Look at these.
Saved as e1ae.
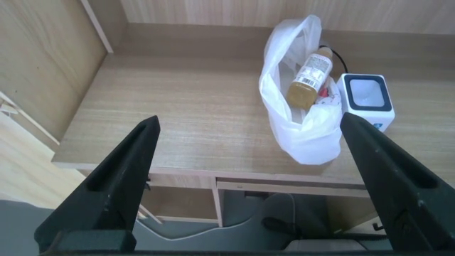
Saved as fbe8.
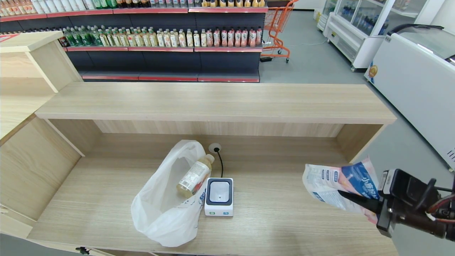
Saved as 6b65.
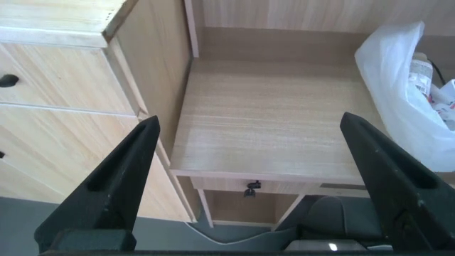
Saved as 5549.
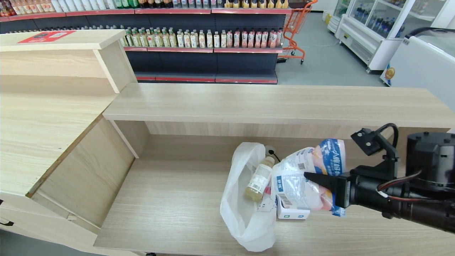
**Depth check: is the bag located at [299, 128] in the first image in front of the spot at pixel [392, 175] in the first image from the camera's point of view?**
No.

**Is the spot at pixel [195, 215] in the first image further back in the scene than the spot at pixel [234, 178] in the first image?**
Yes.

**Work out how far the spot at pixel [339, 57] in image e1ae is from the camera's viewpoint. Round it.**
55cm.

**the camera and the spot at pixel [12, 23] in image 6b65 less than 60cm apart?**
Yes.

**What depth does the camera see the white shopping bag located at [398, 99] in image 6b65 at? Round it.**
35cm.

